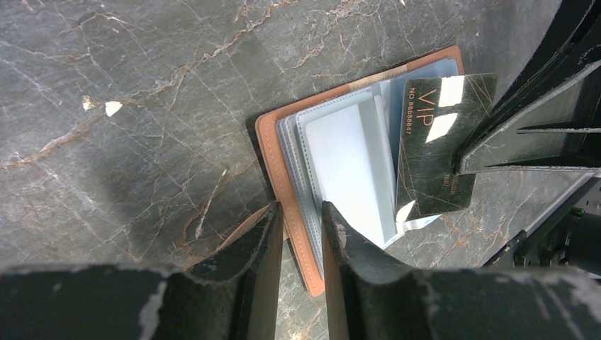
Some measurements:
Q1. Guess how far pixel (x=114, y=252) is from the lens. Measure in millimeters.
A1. about 119mm

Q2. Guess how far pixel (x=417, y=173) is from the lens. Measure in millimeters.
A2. about 178mm

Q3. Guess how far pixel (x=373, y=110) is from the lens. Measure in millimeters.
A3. about 163mm

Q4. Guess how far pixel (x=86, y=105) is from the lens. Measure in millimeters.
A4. about 108mm

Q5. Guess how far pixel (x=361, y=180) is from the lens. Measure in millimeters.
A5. about 167mm

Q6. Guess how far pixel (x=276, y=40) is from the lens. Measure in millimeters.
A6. about 141mm

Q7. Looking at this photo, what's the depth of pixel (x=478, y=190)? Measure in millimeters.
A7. about 249mm

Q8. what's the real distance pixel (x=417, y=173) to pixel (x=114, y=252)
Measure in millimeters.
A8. about 155mm

